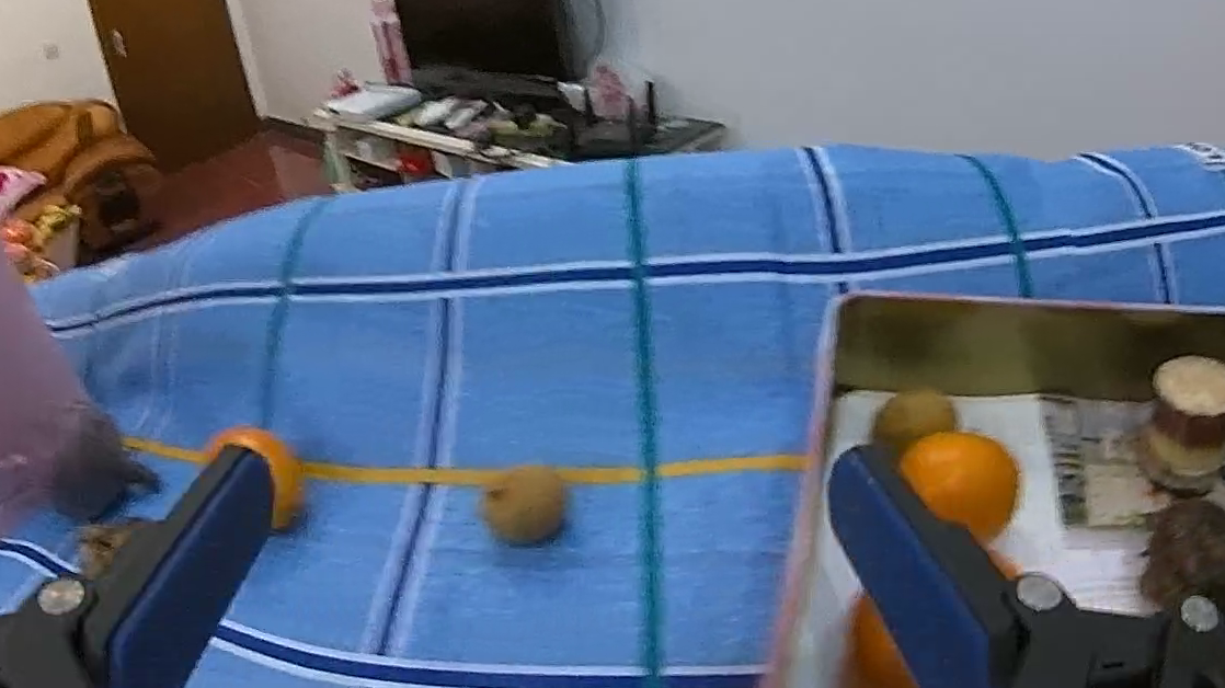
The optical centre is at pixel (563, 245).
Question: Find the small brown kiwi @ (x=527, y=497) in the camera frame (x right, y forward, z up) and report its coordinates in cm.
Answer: (-0.7, 19.5, -7.2)

